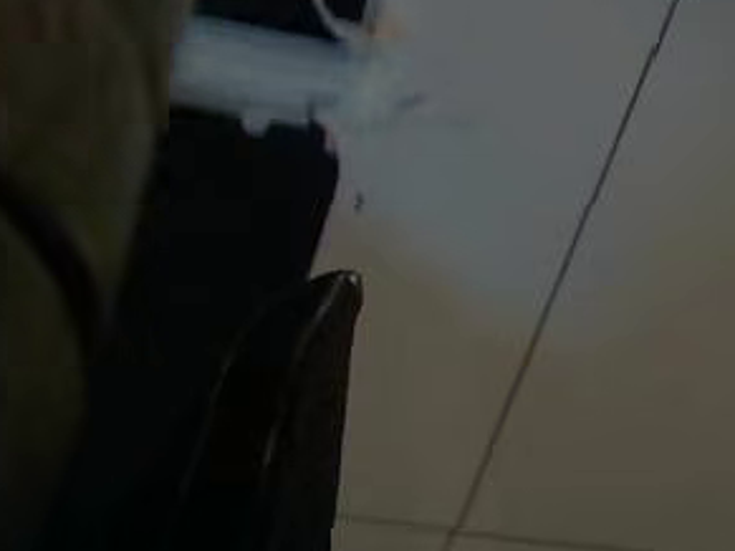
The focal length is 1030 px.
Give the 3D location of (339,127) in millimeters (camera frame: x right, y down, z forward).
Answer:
(-17, -93, 645)

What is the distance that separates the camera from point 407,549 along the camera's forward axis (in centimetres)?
84.2

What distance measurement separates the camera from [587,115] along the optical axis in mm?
654

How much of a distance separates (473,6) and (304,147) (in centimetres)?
13.8

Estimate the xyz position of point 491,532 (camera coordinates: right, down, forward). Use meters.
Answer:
(0.100, 0.202, 0.839)

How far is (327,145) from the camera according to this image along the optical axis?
0.650 metres

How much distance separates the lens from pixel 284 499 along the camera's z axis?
8.0 cm

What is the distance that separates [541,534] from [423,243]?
0.290 meters

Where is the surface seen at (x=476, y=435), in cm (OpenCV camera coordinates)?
(8.4, 12.1, 79.4)

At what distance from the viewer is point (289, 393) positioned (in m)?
0.086

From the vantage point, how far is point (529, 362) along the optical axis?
76.2 cm

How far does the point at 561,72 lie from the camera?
0.638m

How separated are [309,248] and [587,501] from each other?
12.74 inches

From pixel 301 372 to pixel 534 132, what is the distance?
58.9cm

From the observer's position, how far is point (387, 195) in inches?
26.48

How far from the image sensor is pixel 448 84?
0.636 meters
